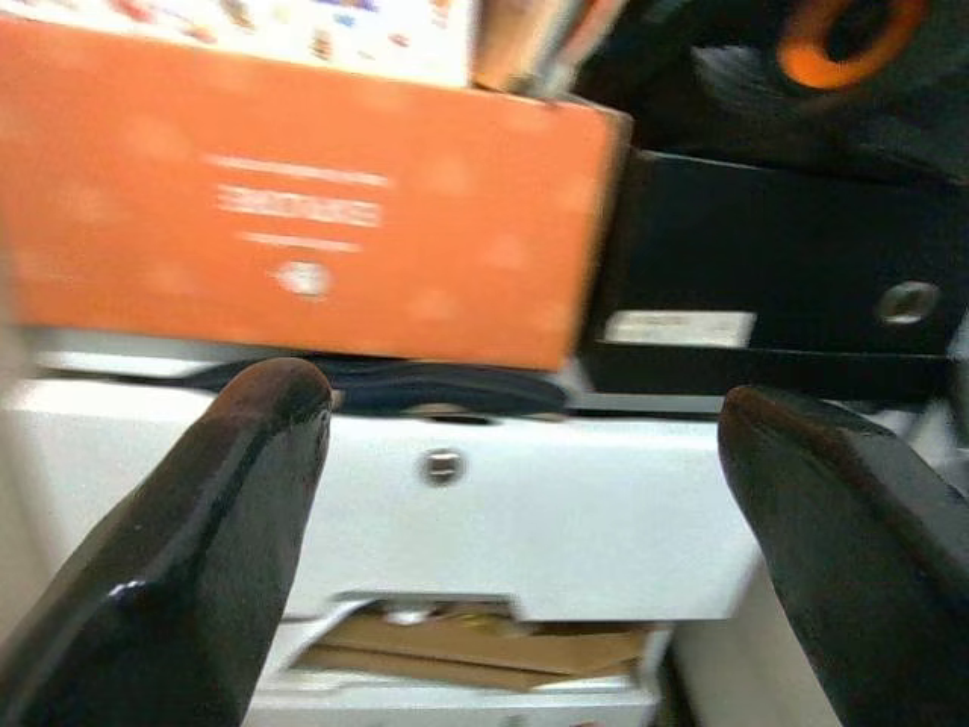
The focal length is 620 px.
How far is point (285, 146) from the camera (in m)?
0.275
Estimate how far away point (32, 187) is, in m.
0.276
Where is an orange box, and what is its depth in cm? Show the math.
Location: (286, 226)
Endpoints: (273, 344), (314, 71)
Apparent size = sqrt((314 - 273)^2 + (344 - 71)^2) = 276 px
Real size ≈ 13.4 cm
Distance from the camera = focal length * real size / apparent size = 620 * 13.4 / 276 = 30.1 cm
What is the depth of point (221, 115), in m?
0.268
